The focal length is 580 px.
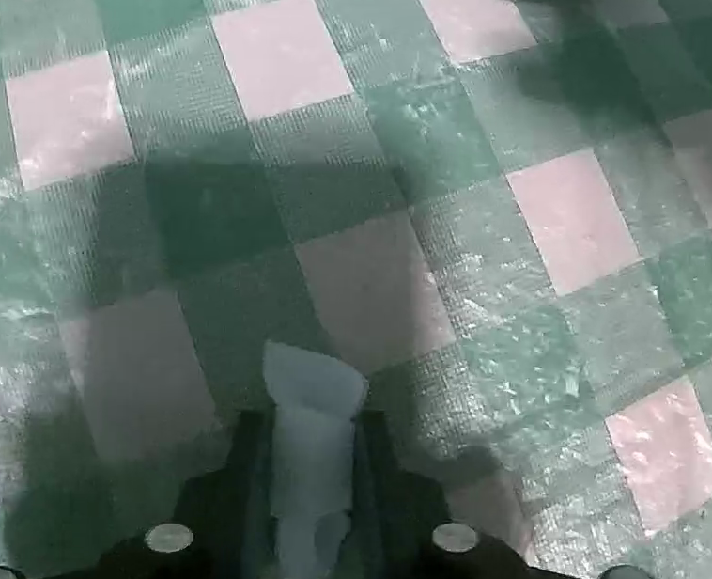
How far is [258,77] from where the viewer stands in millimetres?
143

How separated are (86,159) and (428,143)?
3.46 inches

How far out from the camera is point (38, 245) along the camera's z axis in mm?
123

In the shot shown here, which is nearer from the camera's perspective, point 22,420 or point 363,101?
point 22,420

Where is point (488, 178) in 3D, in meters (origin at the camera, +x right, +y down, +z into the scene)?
(0.035, -0.029, 0.147)

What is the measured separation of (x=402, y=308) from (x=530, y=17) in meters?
0.10

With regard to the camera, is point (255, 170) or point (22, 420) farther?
point (255, 170)

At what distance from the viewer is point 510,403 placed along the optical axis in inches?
5.38

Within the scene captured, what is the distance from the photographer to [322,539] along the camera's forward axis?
11.8 centimetres

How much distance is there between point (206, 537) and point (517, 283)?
9.8 centimetres

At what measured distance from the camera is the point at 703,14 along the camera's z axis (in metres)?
0.17

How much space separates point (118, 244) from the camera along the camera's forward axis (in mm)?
128

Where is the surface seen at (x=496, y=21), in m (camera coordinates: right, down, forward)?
(0.043, -0.079, 0.155)

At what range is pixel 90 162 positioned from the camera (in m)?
0.13

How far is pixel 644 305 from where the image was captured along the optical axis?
0.14 meters

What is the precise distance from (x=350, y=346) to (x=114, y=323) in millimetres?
56

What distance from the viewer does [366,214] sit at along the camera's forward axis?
0.463ft

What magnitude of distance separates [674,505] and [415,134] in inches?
4.80

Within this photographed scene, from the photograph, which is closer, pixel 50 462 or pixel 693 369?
pixel 50 462

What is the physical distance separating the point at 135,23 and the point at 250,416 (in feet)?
0.36

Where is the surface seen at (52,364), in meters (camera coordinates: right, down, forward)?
(-0.070, 0.018, 0.119)
